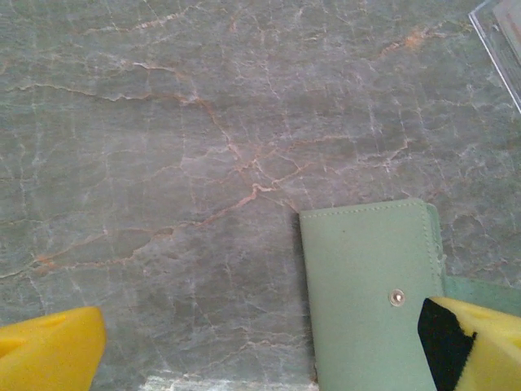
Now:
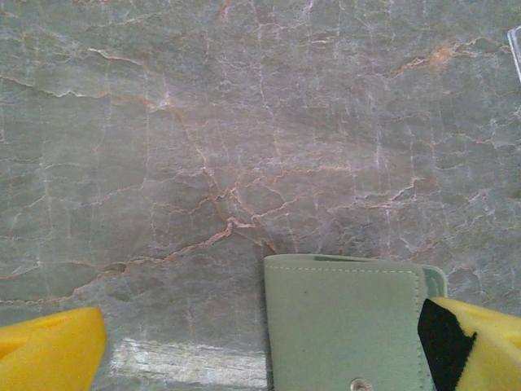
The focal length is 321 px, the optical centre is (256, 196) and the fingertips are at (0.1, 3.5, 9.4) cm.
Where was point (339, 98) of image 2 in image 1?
[332, 80]
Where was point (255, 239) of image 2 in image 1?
[277, 201]
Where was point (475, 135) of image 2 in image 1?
[455, 100]
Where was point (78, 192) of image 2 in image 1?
[132, 172]
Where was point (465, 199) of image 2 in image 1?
[455, 154]
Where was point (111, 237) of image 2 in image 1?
[159, 206]
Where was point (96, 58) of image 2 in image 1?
[139, 69]
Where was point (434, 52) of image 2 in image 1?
[407, 37]
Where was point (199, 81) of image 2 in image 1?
[218, 78]
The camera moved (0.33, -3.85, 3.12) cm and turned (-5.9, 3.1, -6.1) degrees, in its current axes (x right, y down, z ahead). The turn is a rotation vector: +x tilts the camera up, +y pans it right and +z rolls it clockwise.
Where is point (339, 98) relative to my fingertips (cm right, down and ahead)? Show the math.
Match in image 1: (332, 80)
Lens distortion: small
Without the rotation = (332, 80) rotated by (5.9, -3.1, 6.1) degrees = (331, 51)
Shift in y = 51 − 98 = -47 px
Pixels from centre = 51 − 196 = -145 px
Depth = (focal length × move down − pixels from centre × move ahead) ÷ shift = (321 × (-3.85) − (-145) × 3.12) ÷ (-47) = (-1235.85 − (-452.4)) ÷ (-47) = -783.45 ÷ (-47) = 16.7 cm
Right of the camera = (x − centre x) × depth ÷ focal length = (339 − 256) × 16.7 ÷ 321 = 4.3 cm
Down from the camera = (y − centre y) × depth ÷ focal length = (98 − 196) × 16.7 ÷ 321 = -5.1 cm
Offset = (right, down, depth) − fingertips = (4.3, -5.1, 16.7) − (0.1, 3.5, 9.4) = (4.2, -8.6, 7.3) cm
Would closing now pinch that exact spot? no
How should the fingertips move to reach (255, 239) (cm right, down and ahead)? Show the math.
Match in image 1: (277, 201)
Lens distortion: small
Without the rotation = (277, 201) rotated by (5.9, -3.1, 6.1) degrees = (261, 169)
Shift in y = 169 − 239 = -70 px
Pixels from centre = 169 − 196 = -27 px
Depth = (focal length × move down − pixels from centre × move ahead) ÷ shift = (321 × (-3.85) − (-27) × 3.12) ÷ (-70) = (-1235.85 − (-84.24)) ÷ (-70) = -1151.61 ÷ (-70) = 16.5 cm
Right of the camera = (x − centre x) × depth ÷ focal length = (255 − 256) × 16.5 ÷ 321 = -0.1 cm
Down from the camera = (y − centre y) × depth ÷ focal length = (239 − 196) × 16.5 ÷ 321 = 2.2 cm
Offset = (right, down, depth) − fingertips = (-0.1, 2.2, 16.5) − (0.1, 3.5, 9.4) = (-0.2, -1.3, 7.1) cm
Would closing now pinch that exact spot? no
